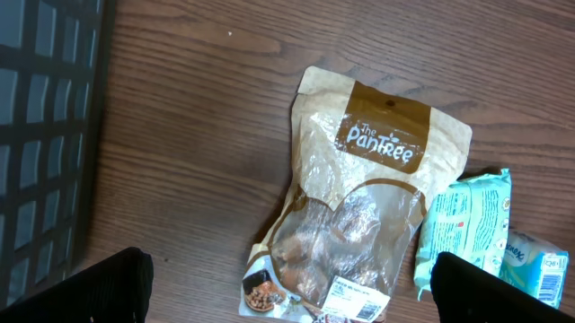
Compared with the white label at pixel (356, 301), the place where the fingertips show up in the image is higher.
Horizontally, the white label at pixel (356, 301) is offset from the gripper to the right.
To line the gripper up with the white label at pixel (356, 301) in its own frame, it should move 0.06 m right and 0.14 m down.
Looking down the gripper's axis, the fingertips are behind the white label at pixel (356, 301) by 0.10 m.
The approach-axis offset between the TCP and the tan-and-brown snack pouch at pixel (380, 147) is 0.14 m.
